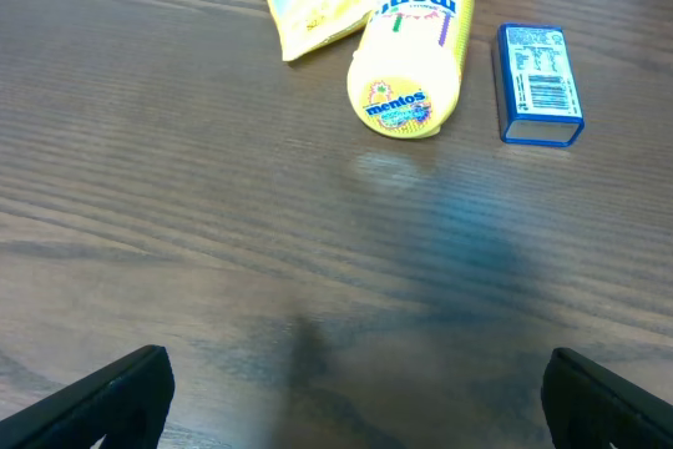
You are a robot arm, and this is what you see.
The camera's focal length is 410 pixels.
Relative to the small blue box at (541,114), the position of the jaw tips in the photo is lower.
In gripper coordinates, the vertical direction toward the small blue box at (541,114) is up.
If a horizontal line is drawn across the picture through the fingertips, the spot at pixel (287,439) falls below it.
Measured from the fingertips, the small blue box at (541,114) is 17.7 cm away.
